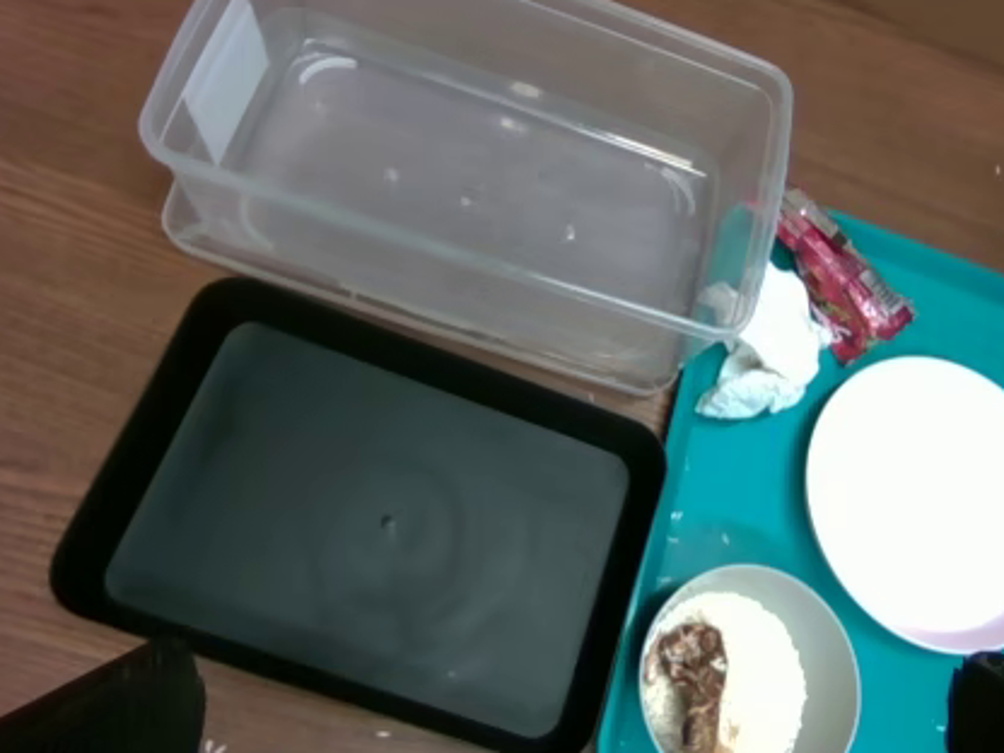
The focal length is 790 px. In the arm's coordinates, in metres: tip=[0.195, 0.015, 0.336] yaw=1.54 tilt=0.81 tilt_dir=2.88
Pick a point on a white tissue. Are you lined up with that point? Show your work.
White tissue: at (783, 341)
Where the gripper would land, going straight down: (427, 670)
Error right in the picture ≈ 0.199 m
Error up in the picture ≈ 0.191 m
Picture right, in the arm's axes = (cos(yaw), sin(yaw)) = (cos(1.54), sin(1.54)) = (0.031, 1.000)
Picture up, in the arm's axes = (-sin(yaw), cos(yaw)) = (-1.000, 0.031)
Move = error right * picture right + error up * picture up = 0.199 * (0.031, 1.000) + 0.191 * (-1.000, 0.031) = (-0.185, 0.205) m
Target = tip + move = (0.195, 0.015) + (-0.185, 0.205) = (0.010, 0.220) m
Length of the move = sqrt((-0.185)^2 + 0.205^2) = 0.276 m
Lined up (within 0.02 m)? 0.276 >= 0.02, so no
